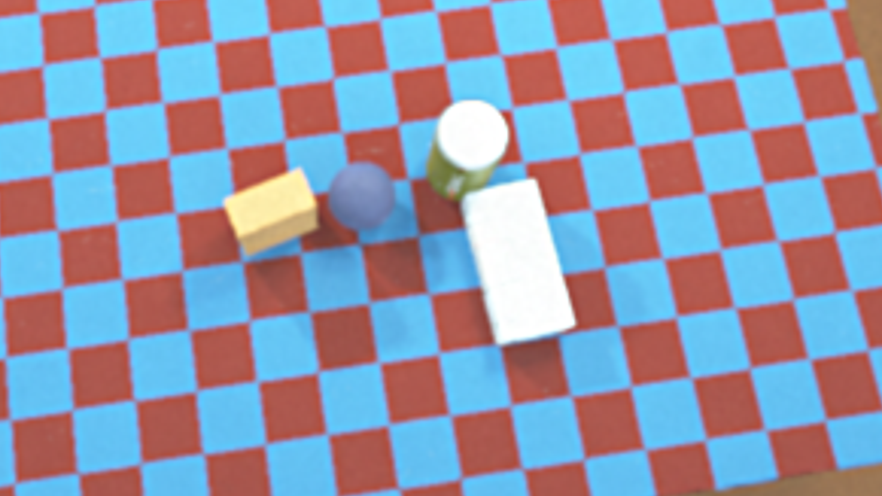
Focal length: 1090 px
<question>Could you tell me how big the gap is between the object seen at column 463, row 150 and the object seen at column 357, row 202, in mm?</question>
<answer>roughly 39 millimetres</answer>
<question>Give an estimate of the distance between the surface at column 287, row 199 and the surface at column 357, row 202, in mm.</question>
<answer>roughly 72 millimetres</answer>
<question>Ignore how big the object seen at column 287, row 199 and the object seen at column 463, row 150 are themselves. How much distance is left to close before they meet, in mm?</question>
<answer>roughly 122 millimetres</answer>
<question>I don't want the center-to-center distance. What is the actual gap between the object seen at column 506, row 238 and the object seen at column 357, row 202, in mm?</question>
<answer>roughly 68 millimetres</answer>
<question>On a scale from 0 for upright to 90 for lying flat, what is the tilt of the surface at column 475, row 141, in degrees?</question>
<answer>roughly 90°</answer>
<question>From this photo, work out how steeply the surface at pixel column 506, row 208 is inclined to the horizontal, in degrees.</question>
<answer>roughly 0°</answer>
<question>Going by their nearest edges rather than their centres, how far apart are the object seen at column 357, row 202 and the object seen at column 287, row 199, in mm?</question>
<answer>roughly 17 millimetres</answer>
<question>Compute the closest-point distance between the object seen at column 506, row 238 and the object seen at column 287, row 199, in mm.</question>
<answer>roughly 147 millimetres</answer>
